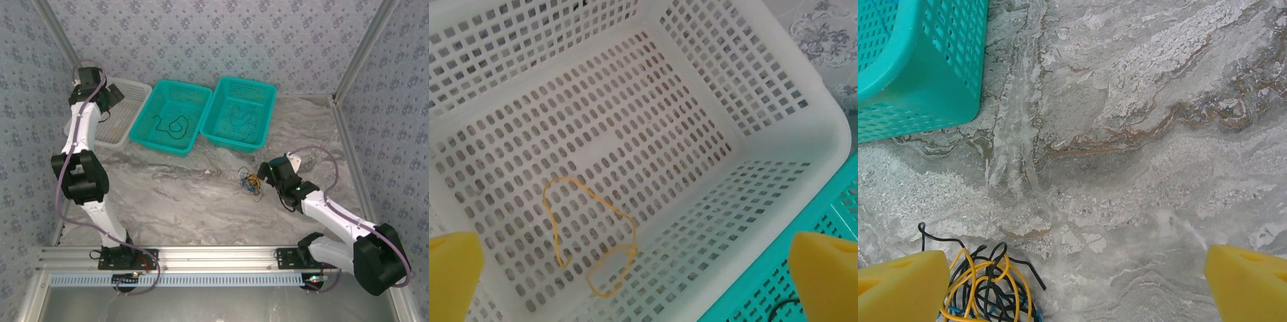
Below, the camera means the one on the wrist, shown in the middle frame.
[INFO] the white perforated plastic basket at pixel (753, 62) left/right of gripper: right
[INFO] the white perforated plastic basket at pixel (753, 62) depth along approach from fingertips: 23 centimeters
